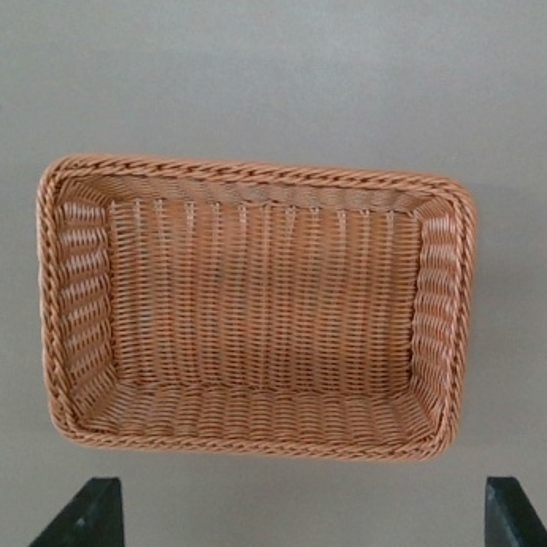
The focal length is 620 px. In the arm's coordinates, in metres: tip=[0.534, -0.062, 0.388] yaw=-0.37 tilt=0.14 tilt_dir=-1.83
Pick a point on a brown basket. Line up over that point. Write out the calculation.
Brown basket: pixel (235, 306)
Where the gripper would land: (324, 233)
Error right in the image ≈ -0.081 m
Error up in the image ≈ -0.063 m
Image right, in the arm's axes = (cos(yaw), sin(yaw)) = (cos(-0.37), sin(-0.37)) = (0.932, -0.362)
Image up, in the arm's axes = (-sin(yaw), cos(yaw)) = (0.362, 0.932)
Move = error right * image right + error up * image up = -0.081 * (0.932, -0.362) + (-0.063) * (0.362, 0.932) = (-0.098, -0.029) m
New position = tip + move = (0.534, -0.062) + (-0.098, -0.029) = (0.436, -0.091) m
Distance to move = sqrt((-0.098)^2 + (-0.029)^2) = 0.102 m
Lined up before moving (within 0.02 m)? 0.102 >= 0.02, so no
